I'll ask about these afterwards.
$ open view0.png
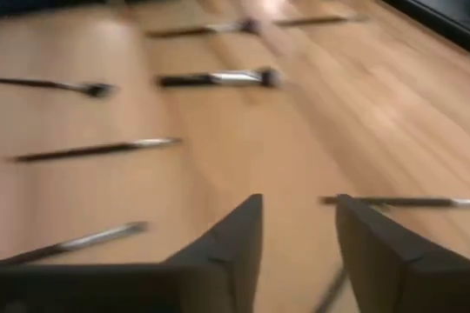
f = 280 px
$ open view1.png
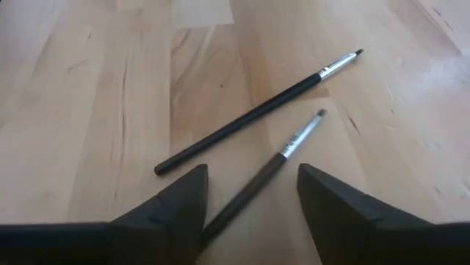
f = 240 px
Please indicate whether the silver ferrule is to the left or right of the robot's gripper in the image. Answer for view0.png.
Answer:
Left.
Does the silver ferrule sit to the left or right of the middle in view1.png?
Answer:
Right.
